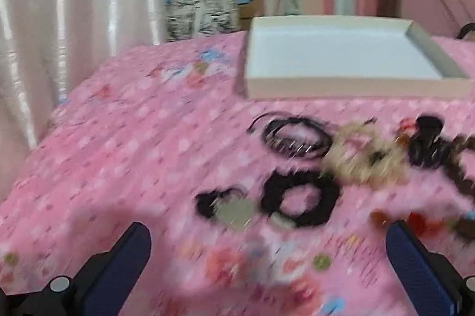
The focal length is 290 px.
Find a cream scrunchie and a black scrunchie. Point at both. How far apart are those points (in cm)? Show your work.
Cream scrunchie: at (376, 165), depth ≈ 24.6 cm
Black scrunchie: at (278, 184), depth ≈ 25.4 cm
Difference across the image ≈ 9.0 cm
Depth difference = 25.4 - 24.6 = 0.8 cm
Straight-line distance = √(difference across the image² + depth difference²) = √(9.0² + 0.8²) = 9.0 cm
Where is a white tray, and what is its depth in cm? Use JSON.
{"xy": [296, 57], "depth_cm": 45.1}
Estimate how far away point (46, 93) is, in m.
0.361
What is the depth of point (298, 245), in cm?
21.8
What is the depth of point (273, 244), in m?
0.219
